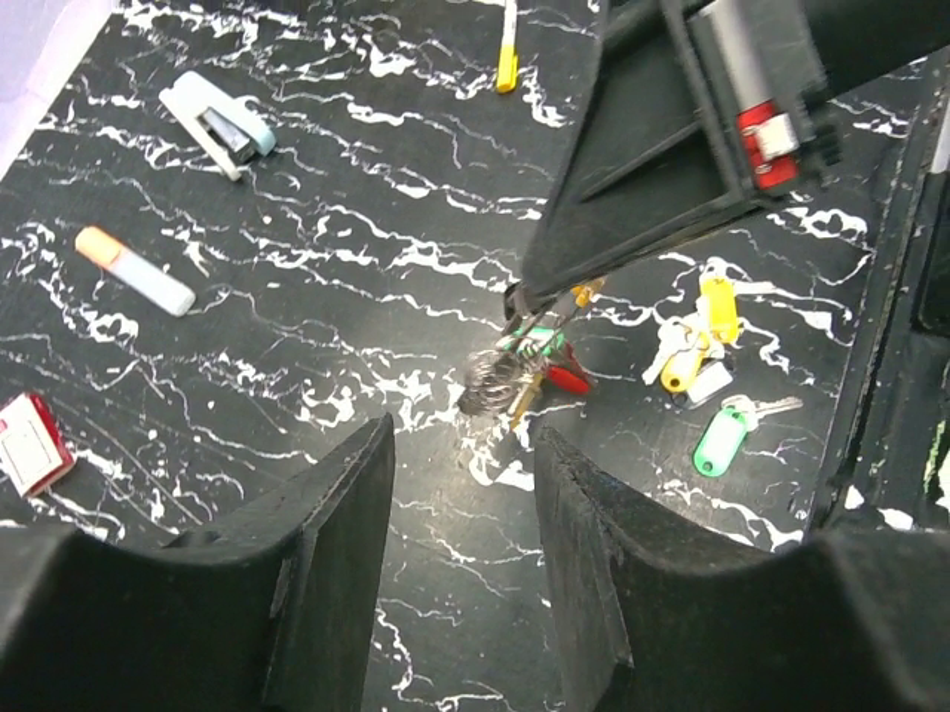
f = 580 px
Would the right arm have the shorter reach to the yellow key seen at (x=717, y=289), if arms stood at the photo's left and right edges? yes
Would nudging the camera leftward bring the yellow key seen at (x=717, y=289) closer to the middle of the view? no
